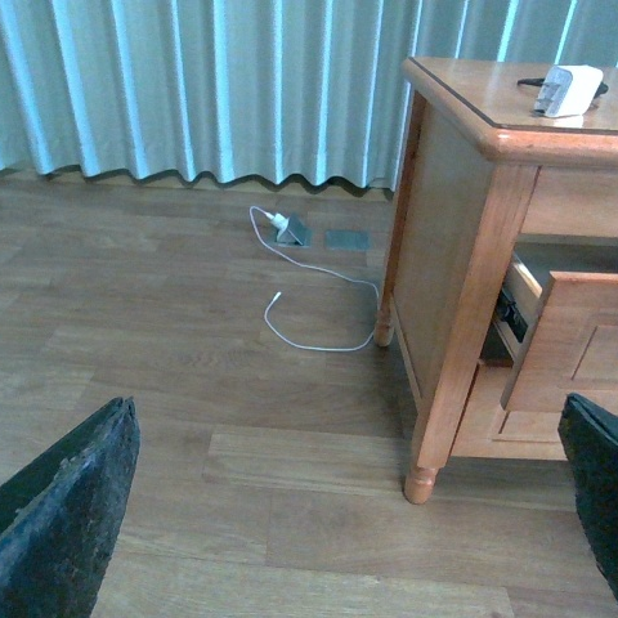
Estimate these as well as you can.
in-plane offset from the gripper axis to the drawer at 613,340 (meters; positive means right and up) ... [0.267, -0.166]
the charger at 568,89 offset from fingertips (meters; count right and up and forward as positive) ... [0.216, 0.022, 0.370]
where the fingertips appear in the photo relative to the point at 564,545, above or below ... above
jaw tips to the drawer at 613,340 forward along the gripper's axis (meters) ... 0.289
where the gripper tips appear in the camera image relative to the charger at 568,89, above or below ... below
